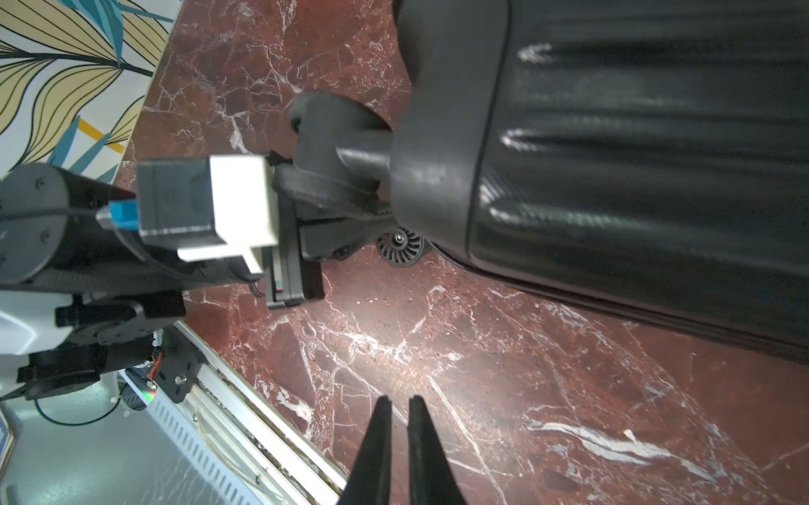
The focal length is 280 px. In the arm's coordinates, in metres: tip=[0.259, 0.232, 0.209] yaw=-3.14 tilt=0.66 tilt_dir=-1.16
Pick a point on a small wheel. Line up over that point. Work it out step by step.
Small wheel: at (403, 246)
Where the gripper would land: (457, 331)
Offset right in the picture ≈ -0.055 m
Offset up in the picture ≈ 0.080 m
Picture right, in the arm's axes = (cos(yaw), sin(yaw)) = (cos(-3.14), sin(-3.14)) = (-1.000, -0.002)
Picture up, in the arm's axes = (-sin(yaw), cos(yaw)) = (0.002, -1.000)
Move = offset right × picture right + offset up × picture up = -0.055 × (-1.000, -0.002) + 0.080 × (0.002, -1.000) = (0.055, -0.080) m
Target = tip + move = (0.259, 0.232) + (0.055, -0.080) = (0.314, 0.152) m
Distance to move = √(0.055² + (-0.080)²) = 0.097 m
Lined up before moving (within 0.02 m)? 0.097 ≥ 0.02, so no
